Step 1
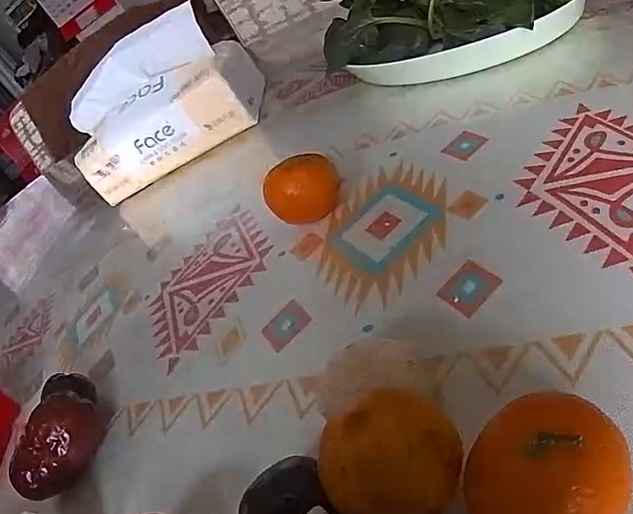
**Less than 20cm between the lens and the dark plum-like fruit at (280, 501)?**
Yep

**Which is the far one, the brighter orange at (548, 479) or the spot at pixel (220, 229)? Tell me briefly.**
The spot at pixel (220, 229) sits farther back.

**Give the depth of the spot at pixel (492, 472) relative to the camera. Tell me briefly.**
About 9.5cm.

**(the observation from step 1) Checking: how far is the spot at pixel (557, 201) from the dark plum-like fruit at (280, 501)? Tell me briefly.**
14.1cm or so.

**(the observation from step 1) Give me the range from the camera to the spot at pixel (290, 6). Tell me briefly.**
81.1cm or so.

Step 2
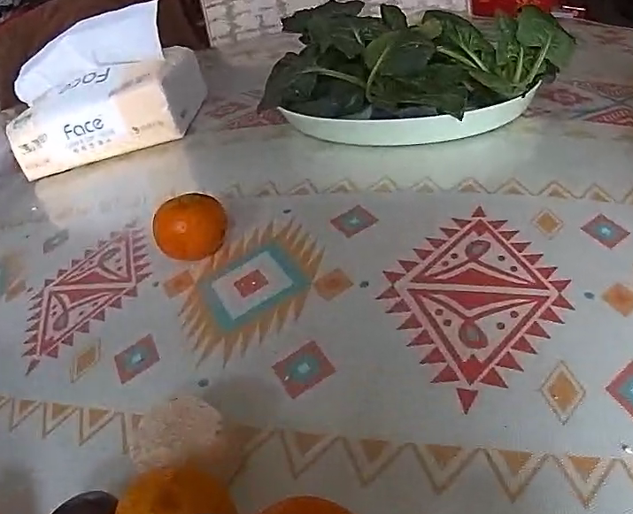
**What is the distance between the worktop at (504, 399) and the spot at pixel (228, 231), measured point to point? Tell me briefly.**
They're about 16.1cm apart.

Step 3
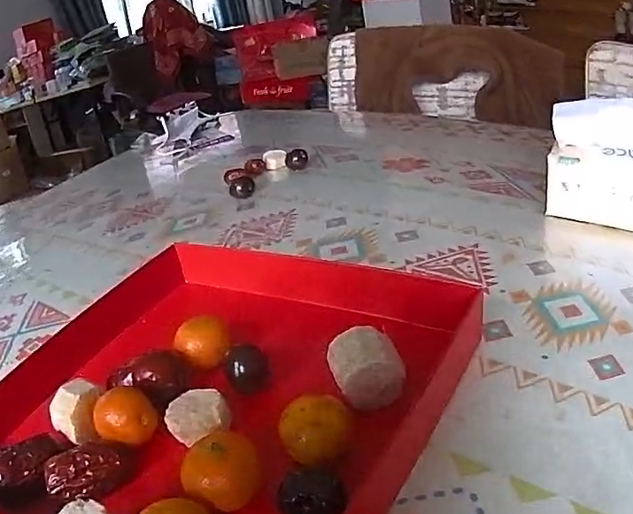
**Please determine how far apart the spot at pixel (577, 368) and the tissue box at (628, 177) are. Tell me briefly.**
roughly 20.6cm

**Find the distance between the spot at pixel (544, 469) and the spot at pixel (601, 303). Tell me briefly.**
Around 15.4cm, point to point.

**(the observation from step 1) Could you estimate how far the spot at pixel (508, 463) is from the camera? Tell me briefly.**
It's about 9.4cm away.

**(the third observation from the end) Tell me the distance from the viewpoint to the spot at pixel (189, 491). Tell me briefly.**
Approximately 17.0cm.

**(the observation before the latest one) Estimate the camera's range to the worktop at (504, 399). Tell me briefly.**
It's roughly 16.0cm from the lens.

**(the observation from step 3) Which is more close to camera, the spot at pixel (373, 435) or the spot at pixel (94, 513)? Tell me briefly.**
It looks like the spot at pixel (94, 513) is nearer.

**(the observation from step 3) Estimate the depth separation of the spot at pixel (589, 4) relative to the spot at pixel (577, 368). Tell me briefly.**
292.3cm, approximately.

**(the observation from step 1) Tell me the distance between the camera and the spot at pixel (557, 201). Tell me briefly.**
18.5cm.

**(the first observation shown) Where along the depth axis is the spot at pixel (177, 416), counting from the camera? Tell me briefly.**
About 20.2cm.

